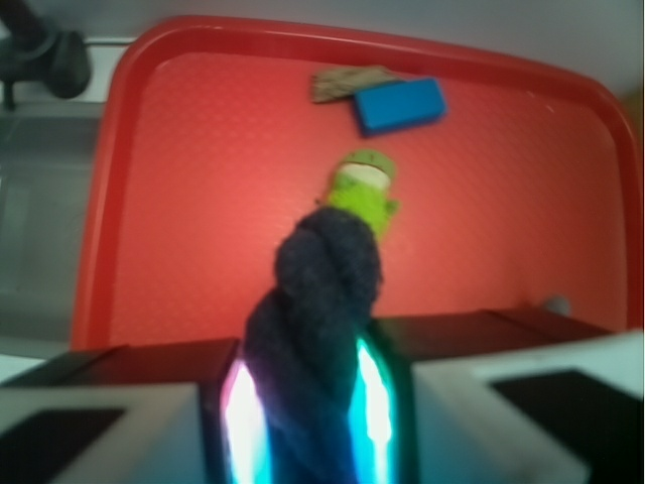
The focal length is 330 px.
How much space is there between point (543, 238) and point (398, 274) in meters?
0.112

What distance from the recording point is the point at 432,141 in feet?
0.748

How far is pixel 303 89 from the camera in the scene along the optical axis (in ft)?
0.735

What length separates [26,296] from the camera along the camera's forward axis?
0.681 feet

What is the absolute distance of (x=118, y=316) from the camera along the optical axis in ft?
0.657

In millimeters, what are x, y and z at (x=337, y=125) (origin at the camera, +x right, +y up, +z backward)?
(21, 82, -223)

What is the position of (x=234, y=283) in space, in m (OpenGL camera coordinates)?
(-0.045, -0.023, -0.207)

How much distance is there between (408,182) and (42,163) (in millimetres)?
252

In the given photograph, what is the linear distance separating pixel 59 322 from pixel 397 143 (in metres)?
0.252

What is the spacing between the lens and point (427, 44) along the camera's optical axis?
221 millimetres

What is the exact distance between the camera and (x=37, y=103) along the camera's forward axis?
21.8 centimetres

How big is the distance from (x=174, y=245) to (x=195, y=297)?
1.39 inches

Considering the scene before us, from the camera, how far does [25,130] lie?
8.53 inches

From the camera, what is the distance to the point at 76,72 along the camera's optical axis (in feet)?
0.694

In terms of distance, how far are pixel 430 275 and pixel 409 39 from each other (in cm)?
16.2

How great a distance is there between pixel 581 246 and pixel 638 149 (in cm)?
9.7

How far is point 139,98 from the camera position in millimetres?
215

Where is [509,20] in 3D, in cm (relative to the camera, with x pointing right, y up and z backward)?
(13.6, 15.2, -20.6)
